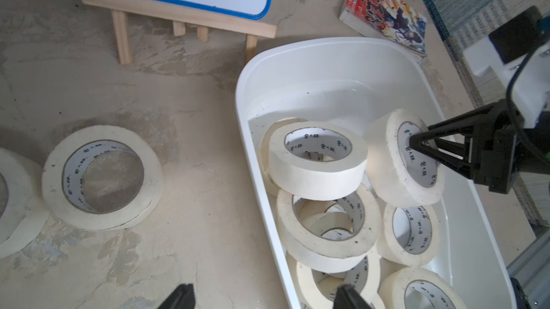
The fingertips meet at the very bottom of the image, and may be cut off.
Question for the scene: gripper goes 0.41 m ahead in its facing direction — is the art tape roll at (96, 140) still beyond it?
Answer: No
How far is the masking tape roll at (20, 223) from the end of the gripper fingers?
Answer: Around 0.269 m
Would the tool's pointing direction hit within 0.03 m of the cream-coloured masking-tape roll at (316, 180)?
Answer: No
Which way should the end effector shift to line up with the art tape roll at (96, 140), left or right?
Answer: Left
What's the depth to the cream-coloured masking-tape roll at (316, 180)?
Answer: Around 0.214 m
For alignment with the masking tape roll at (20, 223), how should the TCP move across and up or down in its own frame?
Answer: Left: 0.245 m, down: 0.044 m
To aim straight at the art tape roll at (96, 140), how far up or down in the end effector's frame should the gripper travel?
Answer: Up: 0.015 m
